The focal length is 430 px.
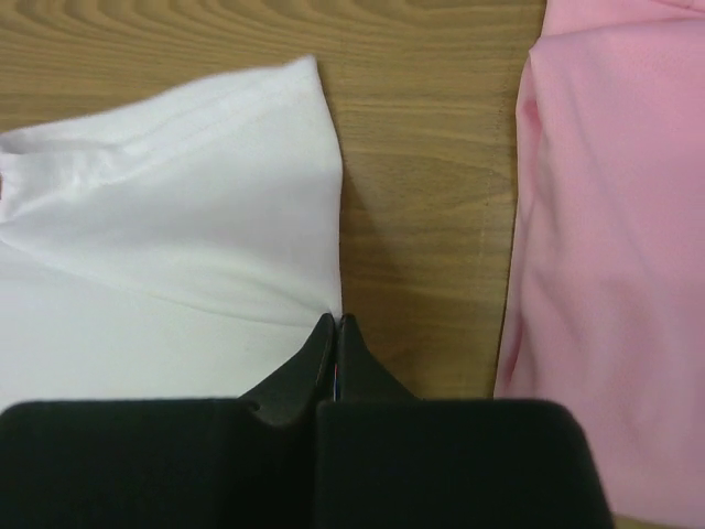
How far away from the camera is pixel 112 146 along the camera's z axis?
0.675ft

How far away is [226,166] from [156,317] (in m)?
0.081

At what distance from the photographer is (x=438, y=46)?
6.94 inches

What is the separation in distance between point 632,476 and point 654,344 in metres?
0.046

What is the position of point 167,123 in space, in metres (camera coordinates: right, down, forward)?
(-0.088, -0.067, 0.202)

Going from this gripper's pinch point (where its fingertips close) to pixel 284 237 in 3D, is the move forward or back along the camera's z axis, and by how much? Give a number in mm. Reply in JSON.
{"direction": "forward", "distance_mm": 47}

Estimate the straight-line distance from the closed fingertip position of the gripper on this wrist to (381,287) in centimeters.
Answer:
4.5

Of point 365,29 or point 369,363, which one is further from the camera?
point 365,29

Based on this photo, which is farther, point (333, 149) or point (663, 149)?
point (333, 149)

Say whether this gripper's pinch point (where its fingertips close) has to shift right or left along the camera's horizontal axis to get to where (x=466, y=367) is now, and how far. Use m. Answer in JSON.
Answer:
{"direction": "right", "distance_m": 0.053}

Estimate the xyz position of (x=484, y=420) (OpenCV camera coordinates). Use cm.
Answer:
(1.0, 1.2, 3.3)

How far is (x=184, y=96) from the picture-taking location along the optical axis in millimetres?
202

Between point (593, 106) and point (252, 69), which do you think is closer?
point (593, 106)

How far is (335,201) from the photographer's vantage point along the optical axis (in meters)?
0.190

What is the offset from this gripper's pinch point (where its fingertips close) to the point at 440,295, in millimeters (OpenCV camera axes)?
(42, -7, 35)

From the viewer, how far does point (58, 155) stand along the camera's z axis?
0.208 meters

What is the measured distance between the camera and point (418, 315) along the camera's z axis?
187 mm

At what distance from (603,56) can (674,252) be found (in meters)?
0.069

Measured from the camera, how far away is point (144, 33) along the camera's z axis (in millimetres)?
206

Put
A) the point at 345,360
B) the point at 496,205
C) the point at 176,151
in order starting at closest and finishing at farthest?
the point at 345,360, the point at 496,205, the point at 176,151

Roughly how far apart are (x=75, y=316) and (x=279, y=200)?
122mm

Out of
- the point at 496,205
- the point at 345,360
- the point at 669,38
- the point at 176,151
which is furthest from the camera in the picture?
the point at 176,151

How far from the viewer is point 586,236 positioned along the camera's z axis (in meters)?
0.144

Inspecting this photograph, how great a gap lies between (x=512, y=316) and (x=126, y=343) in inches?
7.17

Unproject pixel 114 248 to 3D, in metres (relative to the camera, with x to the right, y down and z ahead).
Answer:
(-0.118, -0.009, 0.209)

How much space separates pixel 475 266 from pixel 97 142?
0.616 feet

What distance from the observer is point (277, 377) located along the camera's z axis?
9.2cm
